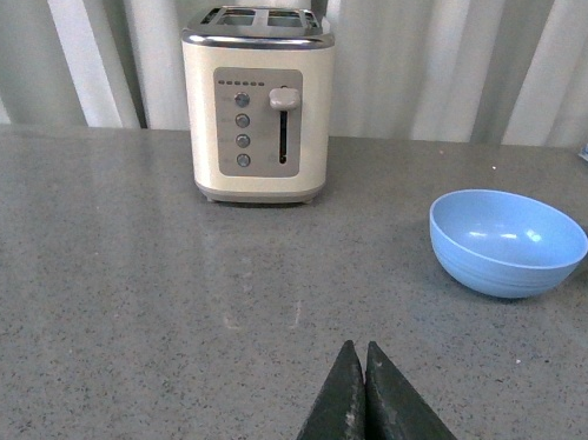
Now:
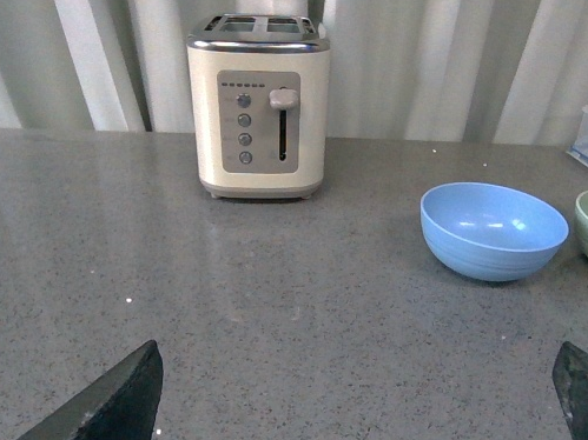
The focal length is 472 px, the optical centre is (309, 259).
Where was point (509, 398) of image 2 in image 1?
[527, 431]
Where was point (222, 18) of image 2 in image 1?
[220, 10]
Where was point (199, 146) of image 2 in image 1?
[195, 147]
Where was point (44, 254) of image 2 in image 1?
[27, 263]
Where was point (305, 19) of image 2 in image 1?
[308, 12]
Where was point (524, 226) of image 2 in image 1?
[540, 238]
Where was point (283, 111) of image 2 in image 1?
[284, 111]
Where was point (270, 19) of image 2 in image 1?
[271, 12]
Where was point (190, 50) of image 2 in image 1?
[185, 45]
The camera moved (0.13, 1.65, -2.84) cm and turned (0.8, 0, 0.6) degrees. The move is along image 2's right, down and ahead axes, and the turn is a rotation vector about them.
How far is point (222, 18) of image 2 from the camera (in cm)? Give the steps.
In image 1: (220, 10)
Lens distortion: small
With the camera's turn undone = (220, 10) rotated by (-0.8, 0, -0.6) degrees = (218, 19)
Shift in x = 218 - 222 = -4 px, too small to triangulate
Estimated depth: about 60.1 cm
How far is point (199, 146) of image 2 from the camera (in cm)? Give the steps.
In image 1: (195, 147)
Lens distortion: small
With the camera's turn undone = (195, 147) rotated by (-0.8, 0, -0.6) degrees = (194, 155)
Shift in y = 155 - 146 = 9 px, too small to triangulate
Estimated depth: about 52.9 cm
